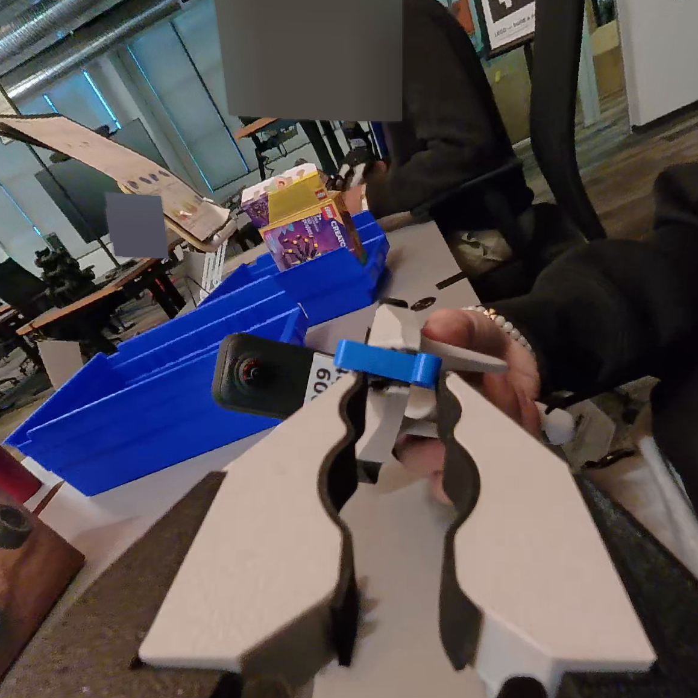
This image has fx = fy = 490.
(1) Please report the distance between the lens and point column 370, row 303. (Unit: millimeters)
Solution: Around 787mm.
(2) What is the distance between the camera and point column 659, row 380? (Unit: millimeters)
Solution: The camera is 343mm from point column 659, row 380.
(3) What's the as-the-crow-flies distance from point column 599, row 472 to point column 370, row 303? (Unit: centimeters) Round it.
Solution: 49cm
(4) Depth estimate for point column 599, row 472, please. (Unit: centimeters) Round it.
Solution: Roughly 36cm.
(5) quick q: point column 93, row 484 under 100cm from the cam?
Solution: yes
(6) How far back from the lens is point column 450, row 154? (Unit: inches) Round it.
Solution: Roughly 42in from the viewpoint.
